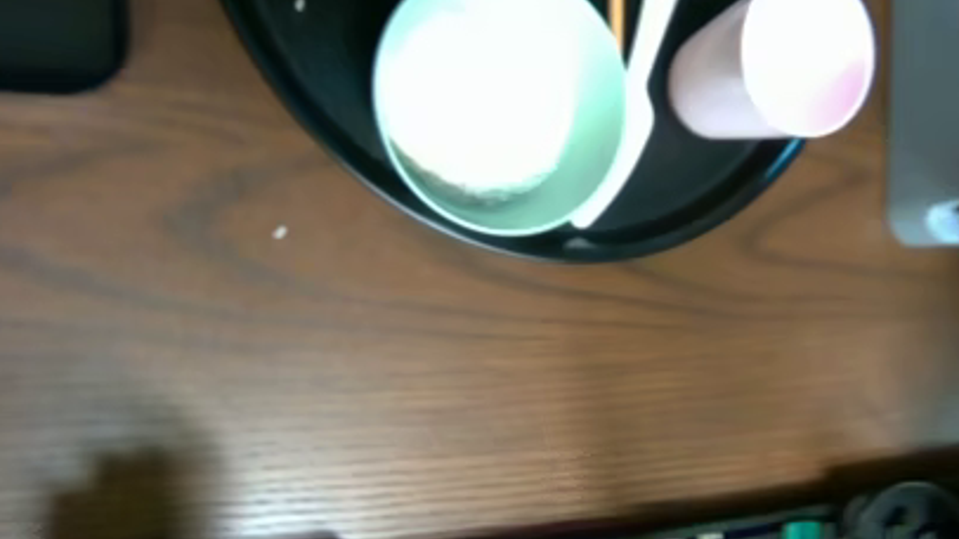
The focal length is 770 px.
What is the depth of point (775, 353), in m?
0.474
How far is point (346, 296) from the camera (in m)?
0.371
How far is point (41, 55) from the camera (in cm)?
31.0
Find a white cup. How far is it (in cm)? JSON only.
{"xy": [768, 81], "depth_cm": 37.1}
